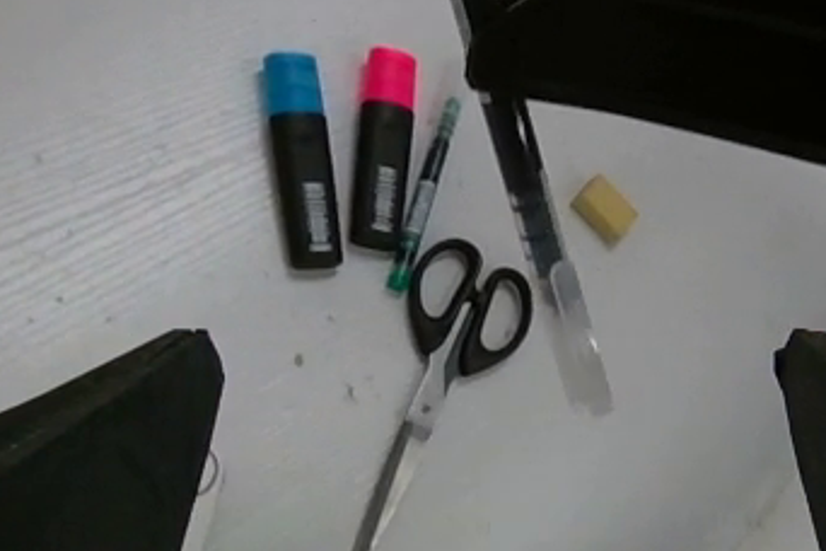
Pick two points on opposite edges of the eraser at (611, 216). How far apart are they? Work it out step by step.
Physical size ≈ 3.3 cm
Endpoints: (584, 189), (627, 231)
Size in pixels = √((627 − 584)² + (231 − 189)²) = 60 px
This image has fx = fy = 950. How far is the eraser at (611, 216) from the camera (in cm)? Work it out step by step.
Depth = focal length × physical size / size in pixels = 950 × 3.3 / 60 = 52.2 cm
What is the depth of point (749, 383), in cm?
54.0
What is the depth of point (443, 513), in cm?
42.2
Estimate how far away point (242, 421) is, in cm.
39.2
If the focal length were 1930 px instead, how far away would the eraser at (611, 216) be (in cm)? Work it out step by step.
Depth = focal length × physical size / size in pixels = 1930 × 3.3 / 60 = 106.2 cm
